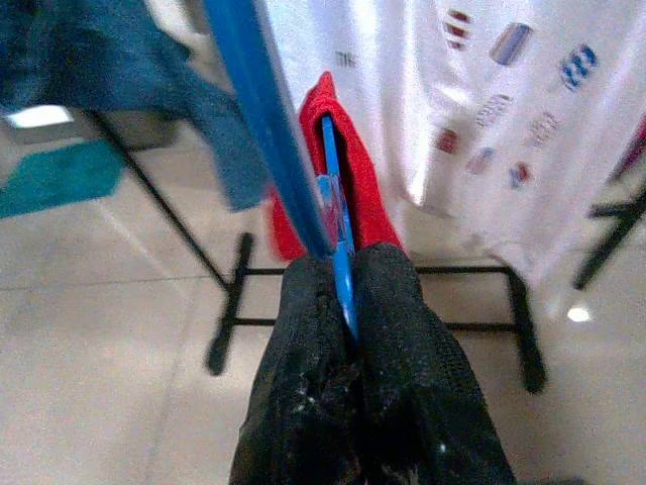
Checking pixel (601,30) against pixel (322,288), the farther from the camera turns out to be pixel (601,30).
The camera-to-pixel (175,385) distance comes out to 84.7 cm.
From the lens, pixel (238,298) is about 95.8 cm away.
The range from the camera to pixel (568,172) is 44.3 cm.
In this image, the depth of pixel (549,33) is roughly 37.4 cm.
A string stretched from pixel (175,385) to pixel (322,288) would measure 88.2 cm.
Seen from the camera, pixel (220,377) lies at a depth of 84.9 cm.
